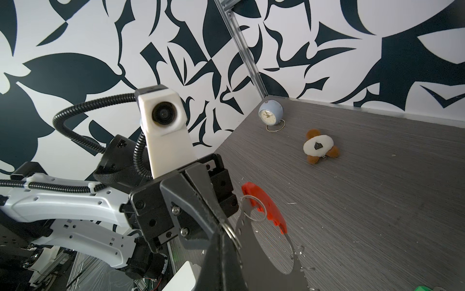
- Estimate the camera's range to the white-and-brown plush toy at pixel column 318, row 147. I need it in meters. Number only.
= 0.448
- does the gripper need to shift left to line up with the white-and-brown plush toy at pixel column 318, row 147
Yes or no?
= no
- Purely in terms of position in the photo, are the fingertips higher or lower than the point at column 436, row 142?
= lower
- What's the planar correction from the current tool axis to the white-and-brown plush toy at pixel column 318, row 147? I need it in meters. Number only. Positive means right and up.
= 0.272, -0.114
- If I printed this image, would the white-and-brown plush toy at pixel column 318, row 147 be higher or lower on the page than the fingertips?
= higher
